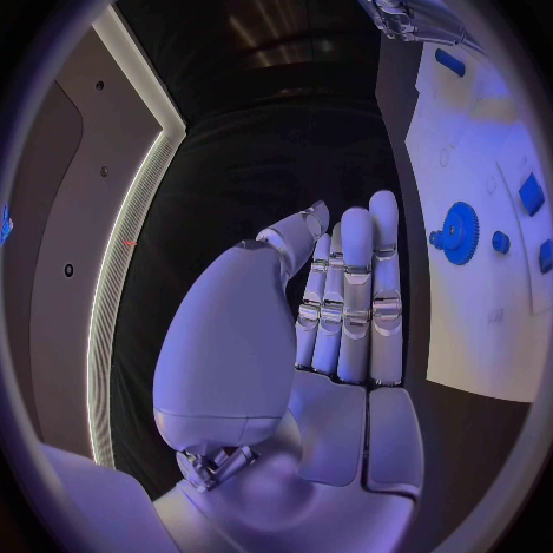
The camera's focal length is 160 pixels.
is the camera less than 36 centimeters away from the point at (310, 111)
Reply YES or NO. NO
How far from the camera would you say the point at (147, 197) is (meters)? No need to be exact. Approx. 1.19 meters
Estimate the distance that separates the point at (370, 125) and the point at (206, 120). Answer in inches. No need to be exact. Approx. 61 inches
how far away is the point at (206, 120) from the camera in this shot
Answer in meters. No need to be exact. Approx. 1.30 meters
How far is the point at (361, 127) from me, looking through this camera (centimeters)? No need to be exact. Approx. 71 centimeters
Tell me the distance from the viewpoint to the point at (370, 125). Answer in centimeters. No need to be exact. Approx. 69 centimeters
